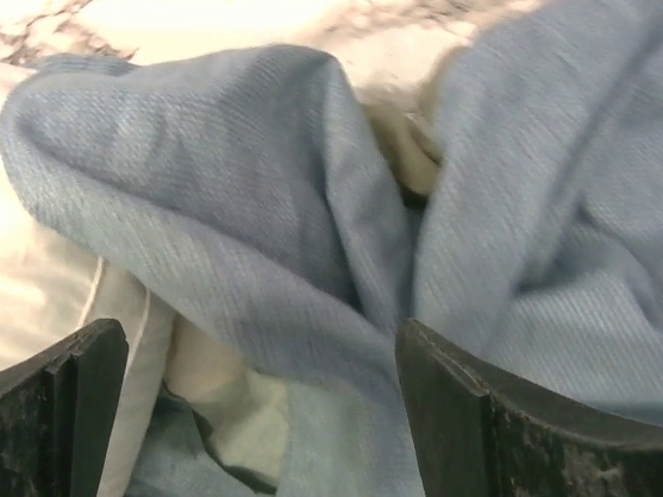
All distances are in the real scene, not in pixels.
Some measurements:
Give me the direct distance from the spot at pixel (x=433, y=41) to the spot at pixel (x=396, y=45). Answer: 20mm
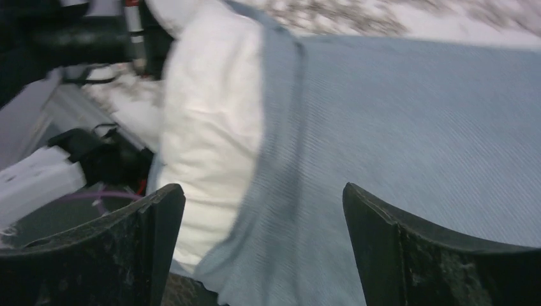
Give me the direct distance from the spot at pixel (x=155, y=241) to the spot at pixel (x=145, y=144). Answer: 486mm
